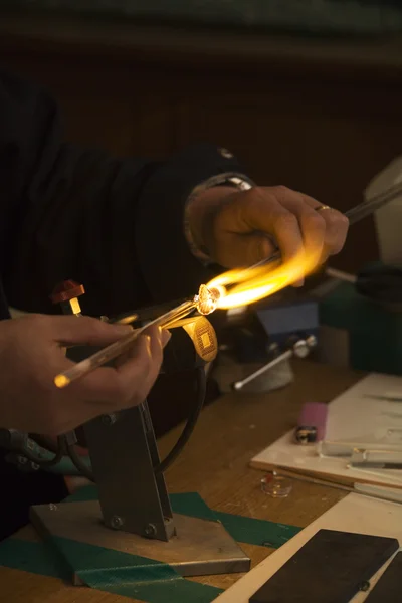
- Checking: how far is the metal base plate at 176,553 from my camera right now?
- Roughly 51.8 in.
